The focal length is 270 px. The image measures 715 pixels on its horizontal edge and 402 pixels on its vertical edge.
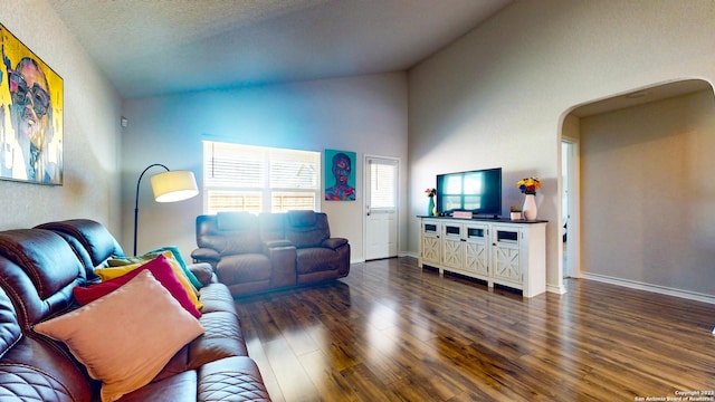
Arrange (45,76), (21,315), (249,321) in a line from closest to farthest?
(21,315)
(45,76)
(249,321)

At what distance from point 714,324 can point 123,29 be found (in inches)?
218

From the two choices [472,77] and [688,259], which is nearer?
[688,259]

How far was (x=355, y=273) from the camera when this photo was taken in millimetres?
4309

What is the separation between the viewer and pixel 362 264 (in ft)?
16.2

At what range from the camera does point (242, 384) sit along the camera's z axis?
1.01 metres

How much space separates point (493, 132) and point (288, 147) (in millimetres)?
3175

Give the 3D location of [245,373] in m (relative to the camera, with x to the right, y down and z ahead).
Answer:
(-0.45, 0.70, 1.09)

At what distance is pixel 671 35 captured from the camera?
99.7 inches

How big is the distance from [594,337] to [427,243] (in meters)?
2.49

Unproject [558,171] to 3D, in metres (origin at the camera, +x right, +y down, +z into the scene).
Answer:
(2.47, -0.37, 3.34)

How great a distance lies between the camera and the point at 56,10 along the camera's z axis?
1798 mm

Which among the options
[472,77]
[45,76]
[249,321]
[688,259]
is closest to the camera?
[45,76]

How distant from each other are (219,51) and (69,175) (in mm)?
1722

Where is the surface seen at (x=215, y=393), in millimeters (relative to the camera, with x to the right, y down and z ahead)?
(-506, 684, 962)

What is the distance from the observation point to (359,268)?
4.60 m

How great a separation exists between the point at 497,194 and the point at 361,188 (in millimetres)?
2332

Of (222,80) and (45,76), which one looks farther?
(222,80)

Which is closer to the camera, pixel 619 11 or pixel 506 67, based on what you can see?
pixel 619 11

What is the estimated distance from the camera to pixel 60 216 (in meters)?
1.95

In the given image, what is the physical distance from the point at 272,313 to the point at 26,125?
2223 mm

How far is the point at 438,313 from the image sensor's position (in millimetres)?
2725

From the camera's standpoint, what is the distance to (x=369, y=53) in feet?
13.7
